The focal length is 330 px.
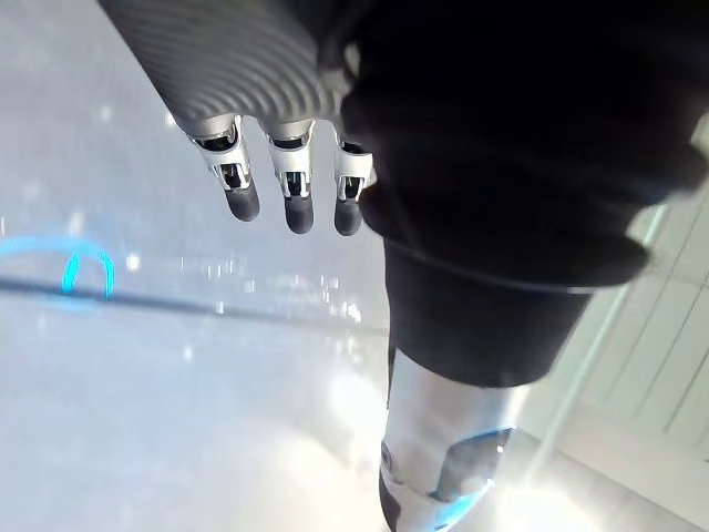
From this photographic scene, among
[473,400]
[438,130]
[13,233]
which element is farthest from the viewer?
[13,233]

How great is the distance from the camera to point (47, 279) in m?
0.135

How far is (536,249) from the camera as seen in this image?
5.3 cm

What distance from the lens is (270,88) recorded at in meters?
0.069

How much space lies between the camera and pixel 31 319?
0.134 m

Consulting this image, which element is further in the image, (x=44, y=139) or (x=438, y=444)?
(x=44, y=139)

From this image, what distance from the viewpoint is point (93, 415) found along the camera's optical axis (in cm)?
16.0

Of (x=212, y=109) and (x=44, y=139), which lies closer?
(x=212, y=109)

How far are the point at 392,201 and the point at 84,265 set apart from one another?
0.151m

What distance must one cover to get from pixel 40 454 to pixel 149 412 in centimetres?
4.5

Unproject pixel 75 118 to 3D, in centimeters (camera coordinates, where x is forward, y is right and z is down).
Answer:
(13.2, -11.4, -6.3)

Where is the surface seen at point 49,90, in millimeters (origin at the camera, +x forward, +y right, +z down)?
(124, -118, -70)

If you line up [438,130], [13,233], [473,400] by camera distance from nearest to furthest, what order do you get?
1. [438,130]
2. [473,400]
3. [13,233]

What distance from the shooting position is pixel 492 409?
76mm

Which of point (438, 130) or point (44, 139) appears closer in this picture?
point (438, 130)

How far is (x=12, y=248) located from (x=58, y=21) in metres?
0.087

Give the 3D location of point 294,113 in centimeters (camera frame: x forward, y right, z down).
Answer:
(7.4, -1.5, -3.6)

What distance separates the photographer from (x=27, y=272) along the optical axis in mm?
130

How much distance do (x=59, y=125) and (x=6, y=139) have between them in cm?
1.8

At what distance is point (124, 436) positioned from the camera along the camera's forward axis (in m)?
0.174

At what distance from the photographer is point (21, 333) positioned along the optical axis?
0.132m

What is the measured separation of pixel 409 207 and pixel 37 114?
0.152 m
